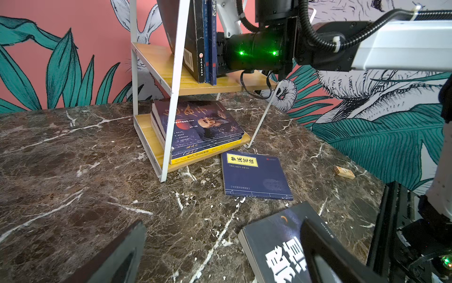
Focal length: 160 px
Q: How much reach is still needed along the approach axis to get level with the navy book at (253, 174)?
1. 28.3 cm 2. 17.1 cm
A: 1
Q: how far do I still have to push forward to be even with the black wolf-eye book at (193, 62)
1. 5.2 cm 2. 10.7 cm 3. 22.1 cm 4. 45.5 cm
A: 3
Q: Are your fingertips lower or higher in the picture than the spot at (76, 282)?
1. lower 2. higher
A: 2
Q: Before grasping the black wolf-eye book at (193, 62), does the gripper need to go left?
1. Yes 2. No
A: 1
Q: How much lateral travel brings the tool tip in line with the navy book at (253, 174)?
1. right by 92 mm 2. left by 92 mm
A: 1
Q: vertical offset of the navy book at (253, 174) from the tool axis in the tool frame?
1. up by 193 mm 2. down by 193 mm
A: 2
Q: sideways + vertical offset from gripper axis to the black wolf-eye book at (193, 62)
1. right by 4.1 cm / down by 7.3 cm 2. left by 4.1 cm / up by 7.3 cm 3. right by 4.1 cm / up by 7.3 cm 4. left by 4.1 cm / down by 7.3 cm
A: 2
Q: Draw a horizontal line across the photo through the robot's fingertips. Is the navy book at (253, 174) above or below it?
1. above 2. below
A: 1
